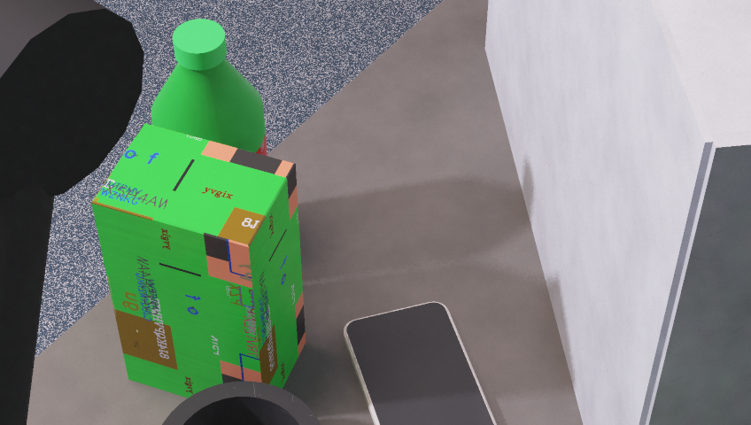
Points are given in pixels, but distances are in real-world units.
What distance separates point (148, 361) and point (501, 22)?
0.355 m

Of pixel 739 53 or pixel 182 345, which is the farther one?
pixel 182 345

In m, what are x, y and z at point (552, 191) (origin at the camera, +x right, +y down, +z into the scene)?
(0.111, -0.013, 0.932)

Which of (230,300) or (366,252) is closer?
(230,300)

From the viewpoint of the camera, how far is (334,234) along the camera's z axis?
1007 millimetres

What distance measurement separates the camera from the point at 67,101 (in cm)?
44.8

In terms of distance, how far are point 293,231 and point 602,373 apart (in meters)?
0.194

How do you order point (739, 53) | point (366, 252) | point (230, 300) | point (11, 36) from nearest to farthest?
1. point (11, 36)
2. point (739, 53)
3. point (230, 300)
4. point (366, 252)

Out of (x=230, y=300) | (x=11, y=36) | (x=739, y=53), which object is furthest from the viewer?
(x=230, y=300)

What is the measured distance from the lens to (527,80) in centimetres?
97.9

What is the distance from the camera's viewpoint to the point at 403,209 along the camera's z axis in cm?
102.3

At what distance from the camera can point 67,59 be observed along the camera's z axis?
0.439 meters

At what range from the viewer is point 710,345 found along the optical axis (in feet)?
2.348

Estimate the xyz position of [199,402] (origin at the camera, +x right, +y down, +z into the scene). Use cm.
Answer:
(-10.2, 11.0, 85.7)

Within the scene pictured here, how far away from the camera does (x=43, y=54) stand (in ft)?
1.409

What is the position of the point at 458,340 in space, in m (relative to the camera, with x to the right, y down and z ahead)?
(0.052, 0.081, 0.937)

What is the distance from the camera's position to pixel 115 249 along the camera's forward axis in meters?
0.828

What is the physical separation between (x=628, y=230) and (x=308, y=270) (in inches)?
11.51

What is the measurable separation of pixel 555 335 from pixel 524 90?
16.6 centimetres

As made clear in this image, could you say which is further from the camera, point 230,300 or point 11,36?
point 230,300

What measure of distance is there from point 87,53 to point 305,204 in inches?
22.98

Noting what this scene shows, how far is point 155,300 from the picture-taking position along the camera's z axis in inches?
33.49

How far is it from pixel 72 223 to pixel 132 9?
1.544ft
